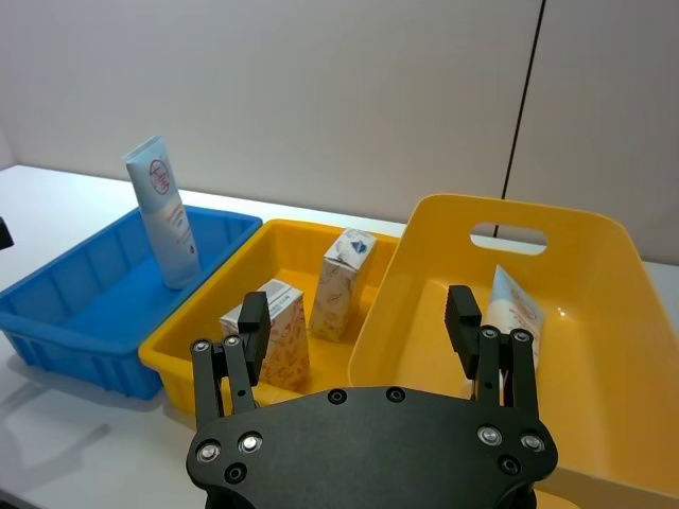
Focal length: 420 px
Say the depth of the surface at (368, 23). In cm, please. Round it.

47 cm

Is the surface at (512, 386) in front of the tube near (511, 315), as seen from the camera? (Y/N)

Y

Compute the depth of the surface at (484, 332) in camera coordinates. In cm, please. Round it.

15 cm

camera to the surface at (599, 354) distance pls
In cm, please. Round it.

37 cm

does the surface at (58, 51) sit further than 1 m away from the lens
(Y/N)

N

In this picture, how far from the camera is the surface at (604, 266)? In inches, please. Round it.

16 in

